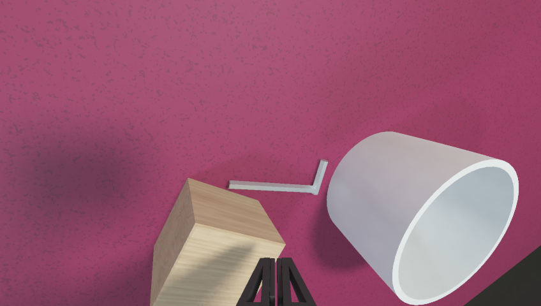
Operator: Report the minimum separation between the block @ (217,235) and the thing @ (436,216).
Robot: ~61 mm
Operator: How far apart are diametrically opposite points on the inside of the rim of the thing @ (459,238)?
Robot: ~105 mm
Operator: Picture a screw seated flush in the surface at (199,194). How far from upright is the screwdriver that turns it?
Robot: ~90 degrees
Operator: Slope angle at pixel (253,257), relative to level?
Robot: ~0 degrees
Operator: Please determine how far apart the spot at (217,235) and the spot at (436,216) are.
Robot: ~208 mm
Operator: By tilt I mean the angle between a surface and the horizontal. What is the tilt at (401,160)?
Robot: ~87 degrees
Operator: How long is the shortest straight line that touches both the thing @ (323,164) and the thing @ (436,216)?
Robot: ~11 mm
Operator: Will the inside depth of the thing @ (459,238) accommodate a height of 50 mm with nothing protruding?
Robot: yes
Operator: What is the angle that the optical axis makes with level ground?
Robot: ~61 degrees
